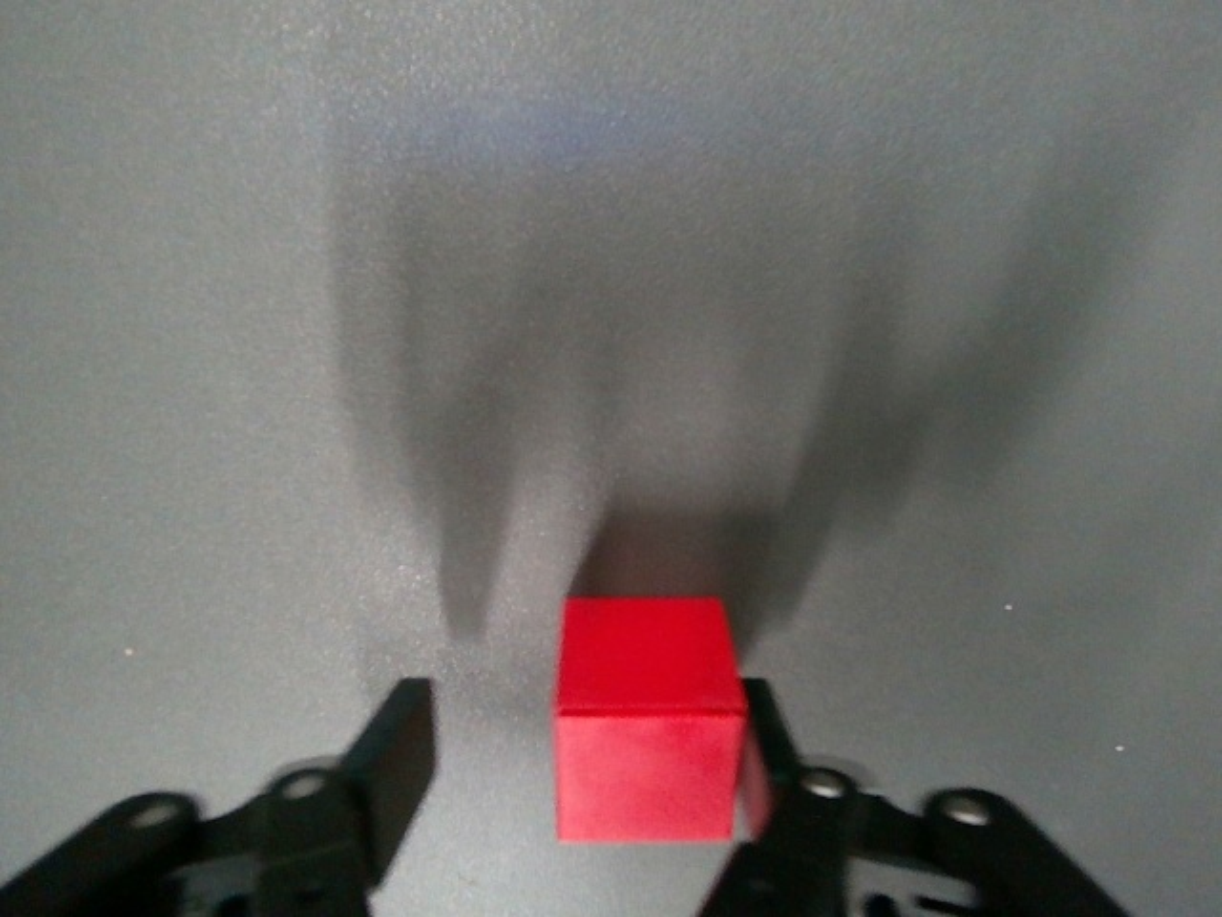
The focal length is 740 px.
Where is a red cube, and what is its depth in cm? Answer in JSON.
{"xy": [652, 705], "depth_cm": 13.2}
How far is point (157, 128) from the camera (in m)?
0.127
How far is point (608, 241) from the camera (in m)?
0.136
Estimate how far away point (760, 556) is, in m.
0.164
